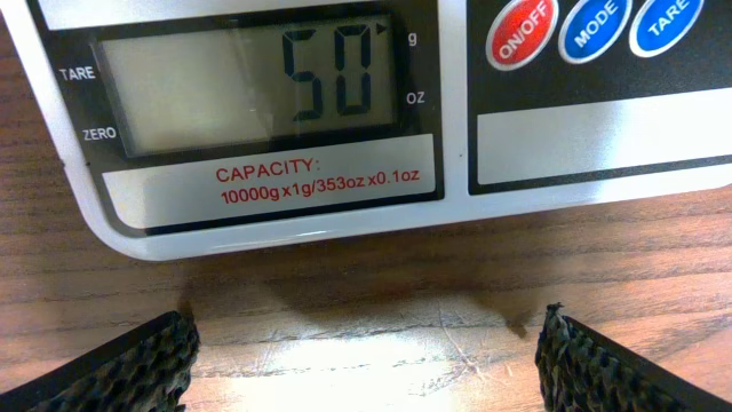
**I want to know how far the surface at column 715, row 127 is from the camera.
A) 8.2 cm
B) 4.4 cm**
A

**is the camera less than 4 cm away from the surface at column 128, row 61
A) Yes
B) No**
B

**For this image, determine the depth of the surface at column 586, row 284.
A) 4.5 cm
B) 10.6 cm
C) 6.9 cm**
B

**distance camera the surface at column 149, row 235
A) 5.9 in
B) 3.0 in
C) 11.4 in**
B

